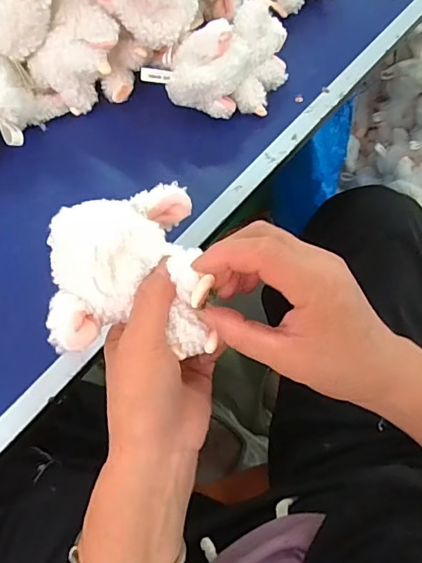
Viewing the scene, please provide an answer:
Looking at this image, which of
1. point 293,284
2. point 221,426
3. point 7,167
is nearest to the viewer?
point 293,284

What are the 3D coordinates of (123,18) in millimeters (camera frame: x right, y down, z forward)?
(-77, -232, 397)

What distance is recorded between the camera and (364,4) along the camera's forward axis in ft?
1.641

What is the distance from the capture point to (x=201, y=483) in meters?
0.661

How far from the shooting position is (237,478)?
65.7 cm

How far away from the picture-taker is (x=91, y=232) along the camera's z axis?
277 millimetres

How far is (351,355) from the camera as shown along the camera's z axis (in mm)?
263

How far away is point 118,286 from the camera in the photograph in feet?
0.939

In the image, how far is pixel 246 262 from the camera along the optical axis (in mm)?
248

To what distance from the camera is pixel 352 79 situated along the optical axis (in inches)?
18.16

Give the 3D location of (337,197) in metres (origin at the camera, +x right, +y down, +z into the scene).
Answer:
(0.150, -0.099, 0.535)

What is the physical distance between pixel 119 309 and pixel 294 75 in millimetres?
319

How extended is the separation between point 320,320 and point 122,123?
30.0 cm

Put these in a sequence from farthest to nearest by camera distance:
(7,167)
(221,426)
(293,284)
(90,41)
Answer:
(221,426), (7,167), (90,41), (293,284)

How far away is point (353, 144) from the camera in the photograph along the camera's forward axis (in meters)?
0.872

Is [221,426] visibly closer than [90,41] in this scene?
No

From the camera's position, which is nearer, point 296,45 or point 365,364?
point 365,364

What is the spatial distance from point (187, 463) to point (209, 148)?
280mm

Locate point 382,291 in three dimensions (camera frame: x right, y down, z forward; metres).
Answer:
(0.171, 0.010, 0.452)

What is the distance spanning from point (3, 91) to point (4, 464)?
0.347 meters

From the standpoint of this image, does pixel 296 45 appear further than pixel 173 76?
Yes

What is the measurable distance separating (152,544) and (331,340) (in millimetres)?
160

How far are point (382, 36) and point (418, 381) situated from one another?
15.33 inches
